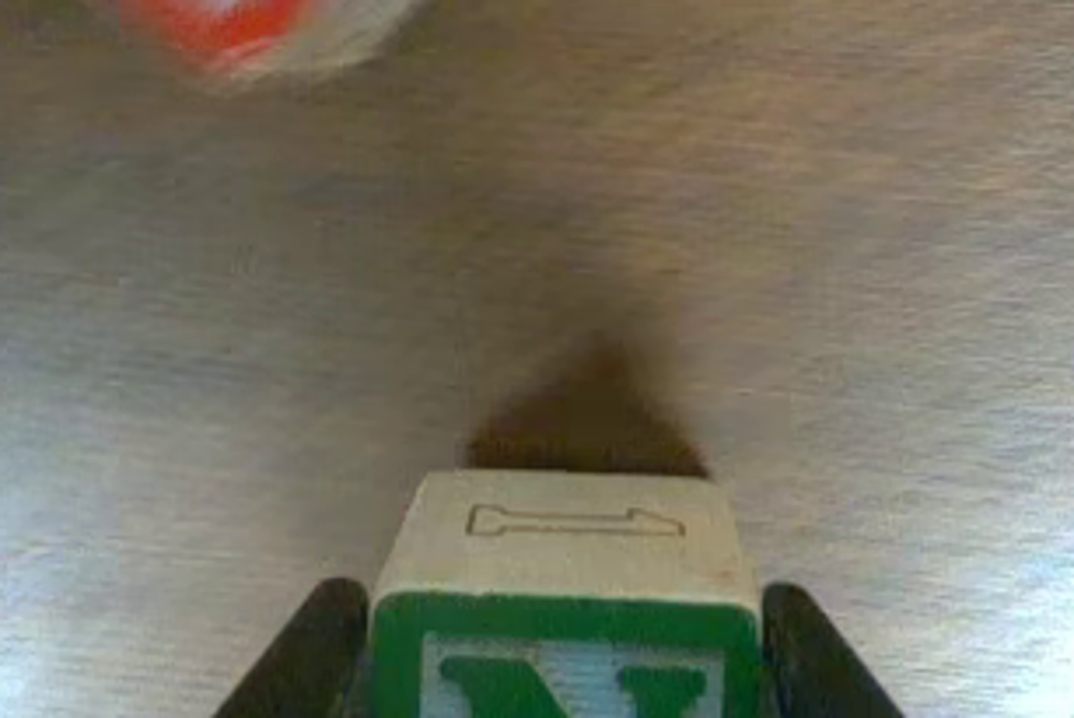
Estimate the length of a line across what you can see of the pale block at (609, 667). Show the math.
True span ≈ 2.6 cm
Opposite edges: (376, 667), (757, 667)
Apparent span = 757 − 376 = 381 px
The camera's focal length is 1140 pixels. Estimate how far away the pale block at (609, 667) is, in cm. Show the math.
Depth = focal length × true span / apparent span = 1140 × 2.6 / 381 = 7.8 cm
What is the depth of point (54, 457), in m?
0.122
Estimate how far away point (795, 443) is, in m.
0.114
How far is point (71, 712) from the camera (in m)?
0.127
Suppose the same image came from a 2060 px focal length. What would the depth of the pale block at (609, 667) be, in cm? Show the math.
Depth = focal length × true span / apparent span = 2060 × 2.6 / 381 = 14.1 cm
